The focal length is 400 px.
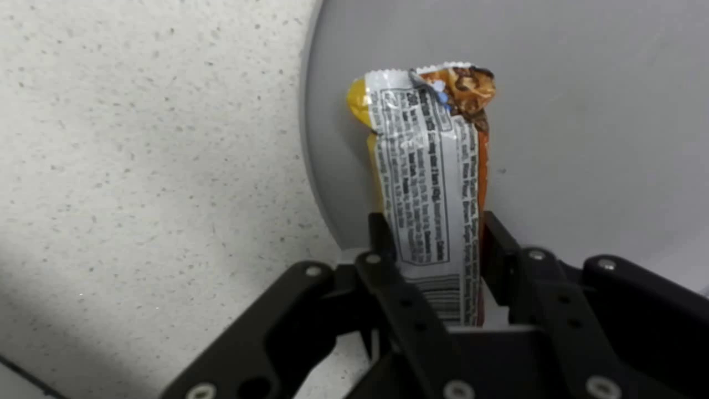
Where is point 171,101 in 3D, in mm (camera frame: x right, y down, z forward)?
(-90, -45, 195)

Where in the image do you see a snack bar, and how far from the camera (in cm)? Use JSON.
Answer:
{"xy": [423, 166], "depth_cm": 14.2}

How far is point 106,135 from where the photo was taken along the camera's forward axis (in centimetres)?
20.2

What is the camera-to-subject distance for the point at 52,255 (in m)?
0.230

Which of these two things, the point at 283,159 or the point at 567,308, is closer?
the point at 567,308

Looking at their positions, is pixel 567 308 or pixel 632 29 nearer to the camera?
pixel 567 308

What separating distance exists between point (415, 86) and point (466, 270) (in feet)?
0.237

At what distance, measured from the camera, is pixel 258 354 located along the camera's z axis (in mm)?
87

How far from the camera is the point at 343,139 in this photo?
0.194m

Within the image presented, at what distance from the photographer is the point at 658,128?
0.647ft

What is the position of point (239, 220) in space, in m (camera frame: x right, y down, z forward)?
(-0.065, 0.014, 0.221)

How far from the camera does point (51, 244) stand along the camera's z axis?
0.743ft

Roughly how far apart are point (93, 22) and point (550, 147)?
0.221 metres

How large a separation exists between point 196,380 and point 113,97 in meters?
0.166

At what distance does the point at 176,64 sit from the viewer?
0.188m

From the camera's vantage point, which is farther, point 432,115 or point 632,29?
point 632,29

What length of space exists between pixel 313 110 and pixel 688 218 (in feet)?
0.677

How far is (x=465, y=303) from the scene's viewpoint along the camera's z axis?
163 millimetres
